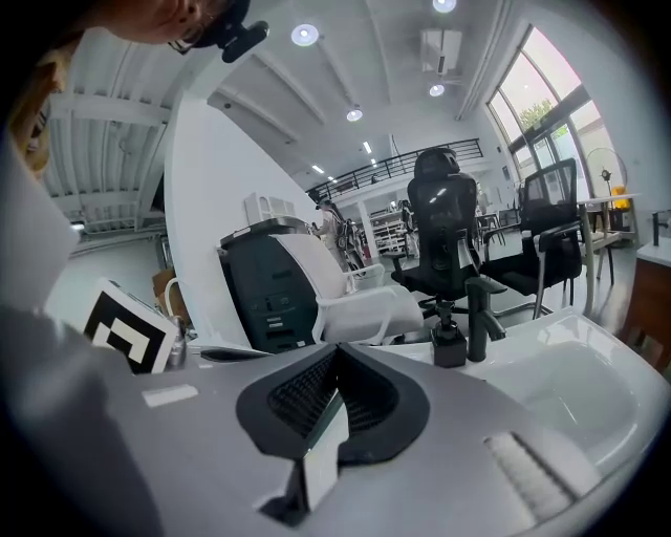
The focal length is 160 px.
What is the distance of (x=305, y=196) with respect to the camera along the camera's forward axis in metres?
3.90

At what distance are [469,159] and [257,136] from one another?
729.8 centimetres

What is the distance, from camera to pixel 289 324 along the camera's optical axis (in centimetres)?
90.3

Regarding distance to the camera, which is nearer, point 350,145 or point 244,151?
point 244,151

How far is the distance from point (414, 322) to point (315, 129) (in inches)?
255.55

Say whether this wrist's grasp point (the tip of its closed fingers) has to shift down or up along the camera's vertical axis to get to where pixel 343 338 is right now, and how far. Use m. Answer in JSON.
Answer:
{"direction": "down", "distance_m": 0.249}

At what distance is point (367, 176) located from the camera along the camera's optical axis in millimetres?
5351

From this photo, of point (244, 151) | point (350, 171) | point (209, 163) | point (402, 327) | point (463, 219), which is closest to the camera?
point (402, 327)

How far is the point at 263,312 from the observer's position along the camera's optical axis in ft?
2.99

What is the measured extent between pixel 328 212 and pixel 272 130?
16.514 ft

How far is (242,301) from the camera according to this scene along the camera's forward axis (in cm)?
93.4

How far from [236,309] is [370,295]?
0.90 m

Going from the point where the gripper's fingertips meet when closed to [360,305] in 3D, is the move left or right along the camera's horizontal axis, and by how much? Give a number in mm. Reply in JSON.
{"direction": "right", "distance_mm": 107}

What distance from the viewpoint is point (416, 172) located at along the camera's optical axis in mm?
703

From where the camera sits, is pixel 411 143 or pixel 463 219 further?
pixel 411 143

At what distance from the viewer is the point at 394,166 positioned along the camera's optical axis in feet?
16.27

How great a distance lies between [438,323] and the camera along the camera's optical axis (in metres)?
0.28

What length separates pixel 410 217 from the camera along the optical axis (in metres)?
3.49

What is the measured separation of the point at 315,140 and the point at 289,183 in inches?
121.00

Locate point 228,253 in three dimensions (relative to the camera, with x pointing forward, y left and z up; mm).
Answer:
(913, 718, 83)

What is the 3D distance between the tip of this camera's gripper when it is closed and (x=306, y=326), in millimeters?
876

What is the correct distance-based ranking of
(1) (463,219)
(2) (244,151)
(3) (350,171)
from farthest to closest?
(3) (350,171), (2) (244,151), (1) (463,219)

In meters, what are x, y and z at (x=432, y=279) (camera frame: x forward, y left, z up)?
(0.795, -0.525, -0.075)

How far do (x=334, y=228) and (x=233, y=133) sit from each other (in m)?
2.53

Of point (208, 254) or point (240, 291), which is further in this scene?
point (240, 291)

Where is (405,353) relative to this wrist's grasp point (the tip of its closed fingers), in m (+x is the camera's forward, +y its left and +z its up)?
(0.234, -0.173, -0.162)

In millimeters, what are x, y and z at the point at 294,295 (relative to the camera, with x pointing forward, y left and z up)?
(888, 252, -170)
